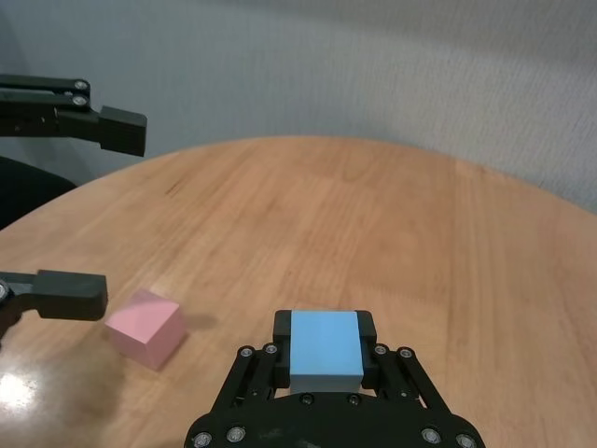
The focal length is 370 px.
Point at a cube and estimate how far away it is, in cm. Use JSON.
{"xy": [326, 358], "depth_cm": 13.9}
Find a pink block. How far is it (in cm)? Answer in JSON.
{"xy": [145, 329], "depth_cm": 20.7}
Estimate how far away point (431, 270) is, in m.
0.29
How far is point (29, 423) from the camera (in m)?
0.19
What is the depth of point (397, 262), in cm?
29.9
